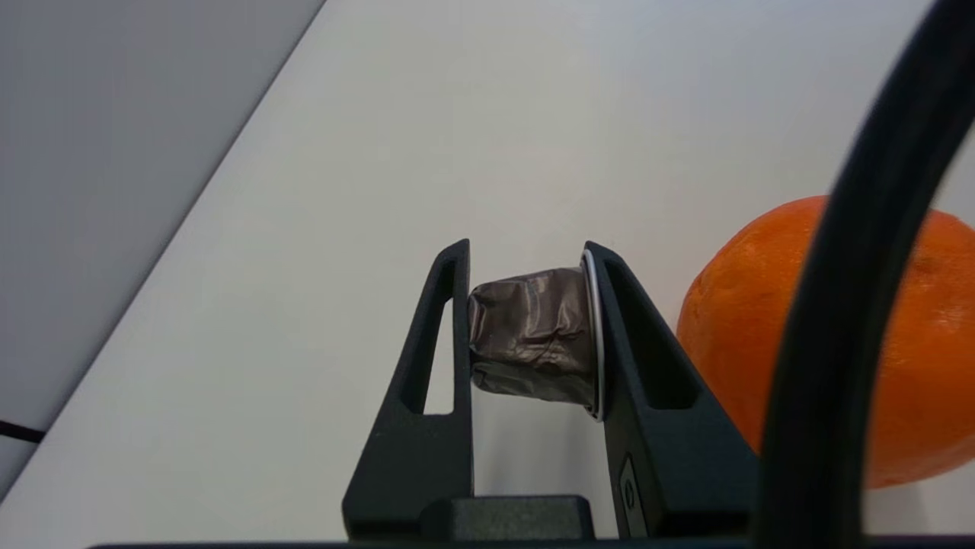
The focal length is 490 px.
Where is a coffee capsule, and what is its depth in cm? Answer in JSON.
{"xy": [532, 335], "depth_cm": 13.7}
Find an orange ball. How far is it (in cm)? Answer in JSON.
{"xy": [907, 344], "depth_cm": 10.2}
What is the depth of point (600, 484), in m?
0.156
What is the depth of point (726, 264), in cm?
12.0
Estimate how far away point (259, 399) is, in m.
0.179
